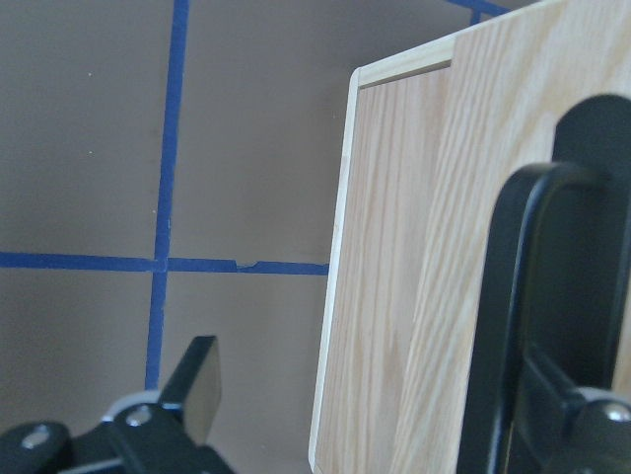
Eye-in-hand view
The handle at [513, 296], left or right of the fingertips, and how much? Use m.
0.042 to the right

